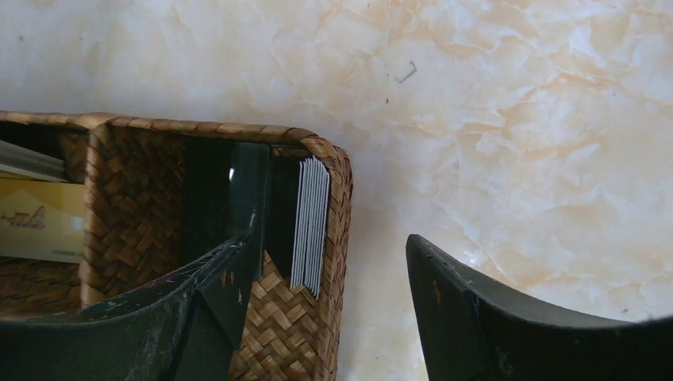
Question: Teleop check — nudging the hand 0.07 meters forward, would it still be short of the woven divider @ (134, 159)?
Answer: No

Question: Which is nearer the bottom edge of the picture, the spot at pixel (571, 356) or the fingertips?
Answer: The spot at pixel (571, 356)

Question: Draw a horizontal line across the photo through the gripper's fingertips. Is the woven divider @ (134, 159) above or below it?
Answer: Above

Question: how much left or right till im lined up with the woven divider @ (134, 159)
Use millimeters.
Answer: Left: 99 millimeters

